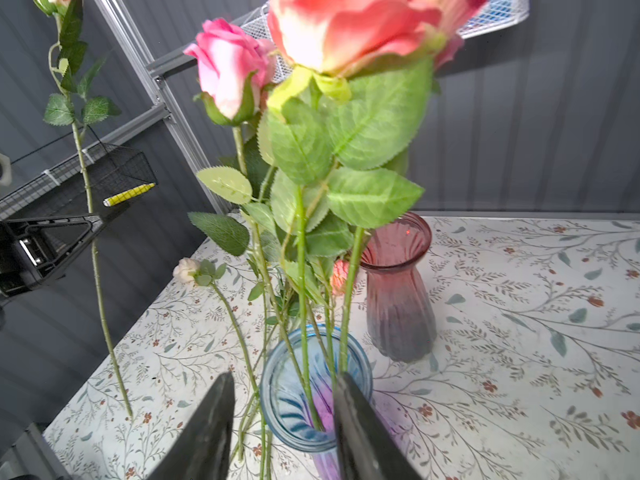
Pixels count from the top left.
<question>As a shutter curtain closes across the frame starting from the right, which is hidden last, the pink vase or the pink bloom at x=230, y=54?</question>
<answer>The pink bloom</answer>
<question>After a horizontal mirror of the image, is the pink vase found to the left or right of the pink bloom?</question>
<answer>Left</answer>
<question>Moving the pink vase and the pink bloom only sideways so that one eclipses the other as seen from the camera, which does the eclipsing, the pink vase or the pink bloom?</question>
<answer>The pink bloom</answer>
